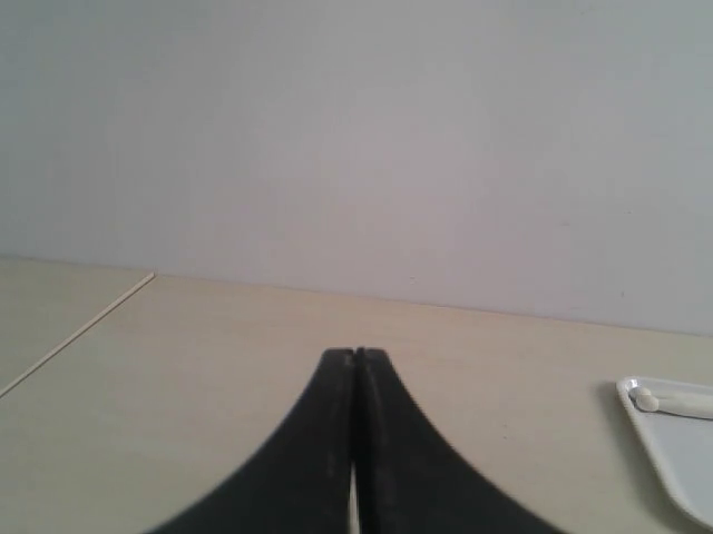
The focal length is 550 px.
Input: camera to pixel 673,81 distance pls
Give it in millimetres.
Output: Around 563 mm
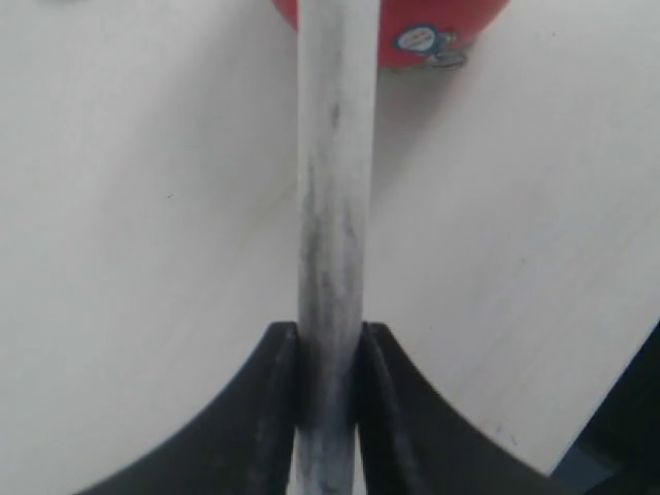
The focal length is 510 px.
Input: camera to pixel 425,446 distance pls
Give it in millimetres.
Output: Around 70 mm
